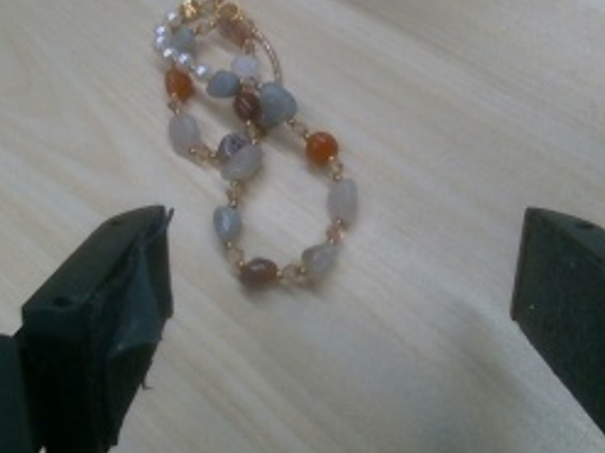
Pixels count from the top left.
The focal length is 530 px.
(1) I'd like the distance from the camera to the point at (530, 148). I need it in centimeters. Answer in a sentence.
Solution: Relative to the camera, the point at (530, 148) sits at a depth of 13.8 centimeters.
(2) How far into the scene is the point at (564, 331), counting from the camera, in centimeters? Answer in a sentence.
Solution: From the lens, the point at (564, 331) is about 8.3 centimeters away.
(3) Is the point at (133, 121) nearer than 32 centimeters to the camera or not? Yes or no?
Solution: Yes
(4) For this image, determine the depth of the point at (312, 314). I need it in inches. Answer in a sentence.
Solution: The point at (312, 314) sits 4.9 inches from the camera.
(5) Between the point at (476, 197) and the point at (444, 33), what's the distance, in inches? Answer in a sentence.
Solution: The real-world distance between the point at (476, 197) and the point at (444, 33) is approximately 2.2 inches.
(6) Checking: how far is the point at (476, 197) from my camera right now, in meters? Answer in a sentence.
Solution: Along the camera's viewing axis, the point at (476, 197) is 0.133 meters out.
